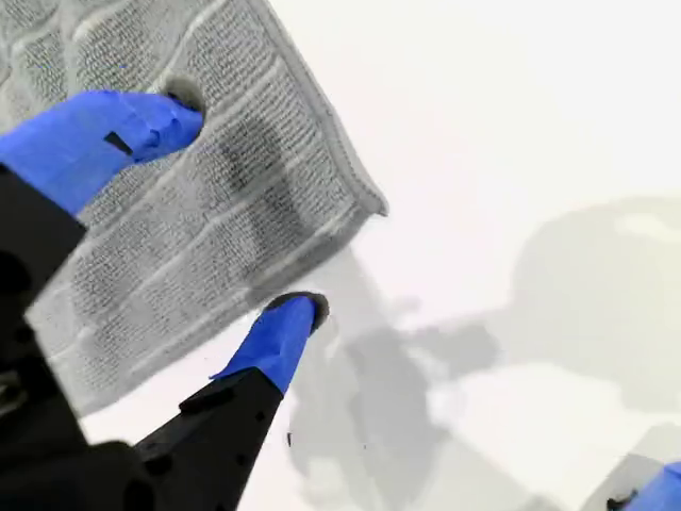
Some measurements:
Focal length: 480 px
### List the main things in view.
Grey cloth, blue-wrapped gripper fingers, white surface, shadows

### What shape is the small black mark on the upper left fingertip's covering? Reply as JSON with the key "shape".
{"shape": "roughly rectangular"}

### depth from camera for the towel at (160, 244)
0.173 m

### i need the depth for the spot at pixel (95, 341)
0.192 m

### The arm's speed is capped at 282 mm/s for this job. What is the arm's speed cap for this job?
282 mm/s

### what depth is the spot at pixel (110, 393) at
0.198 m

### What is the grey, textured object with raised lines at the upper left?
It looks like a grey towel or cleaning cloth.

